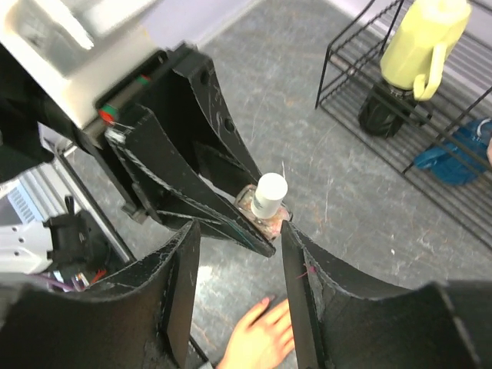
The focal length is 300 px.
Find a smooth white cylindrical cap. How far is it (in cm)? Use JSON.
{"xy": [270, 192], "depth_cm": 15.4}
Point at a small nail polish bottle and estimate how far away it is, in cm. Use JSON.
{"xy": [258, 203], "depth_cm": 16.7}
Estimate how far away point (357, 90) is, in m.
0.625
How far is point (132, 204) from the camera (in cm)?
19.8
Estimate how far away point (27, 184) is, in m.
0.642
